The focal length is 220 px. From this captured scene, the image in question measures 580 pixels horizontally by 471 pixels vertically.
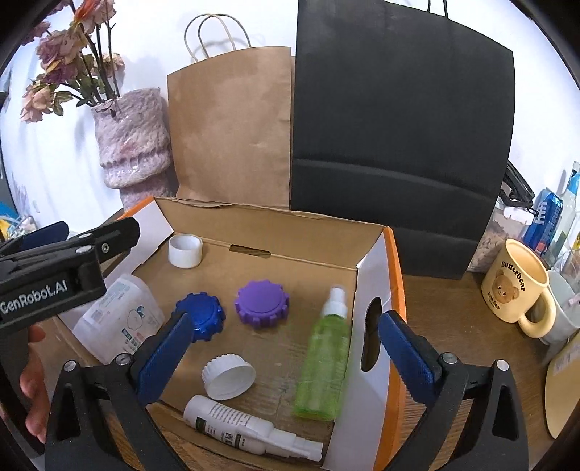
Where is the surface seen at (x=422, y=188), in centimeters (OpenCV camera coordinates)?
(14.2, -6.1, 19.8)

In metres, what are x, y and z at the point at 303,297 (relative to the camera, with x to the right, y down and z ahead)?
(0.018, 0.055, 0.231)

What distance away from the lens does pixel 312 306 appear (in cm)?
22.1

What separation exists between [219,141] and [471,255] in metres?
0.364

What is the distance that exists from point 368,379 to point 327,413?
0.120ft

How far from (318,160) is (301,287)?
0.136m

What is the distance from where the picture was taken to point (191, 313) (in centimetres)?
19.0

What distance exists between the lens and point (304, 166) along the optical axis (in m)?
0.216

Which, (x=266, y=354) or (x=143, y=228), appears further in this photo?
(x=143, y=228)

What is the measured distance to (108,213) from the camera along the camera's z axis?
49.5 centimetres

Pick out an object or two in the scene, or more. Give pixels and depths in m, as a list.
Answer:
- green spray bottle (323,362): 0.152 m
- cardboard box (377,290): 0.181 m

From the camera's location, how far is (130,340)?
0.142m

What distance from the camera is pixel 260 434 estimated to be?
100 millimetres

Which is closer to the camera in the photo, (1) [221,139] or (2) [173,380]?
(2) [173,380]

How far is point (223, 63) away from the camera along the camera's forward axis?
203mm

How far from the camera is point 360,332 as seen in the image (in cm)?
17.5

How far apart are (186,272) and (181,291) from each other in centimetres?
3.1

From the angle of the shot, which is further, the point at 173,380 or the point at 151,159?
the point at 151,159
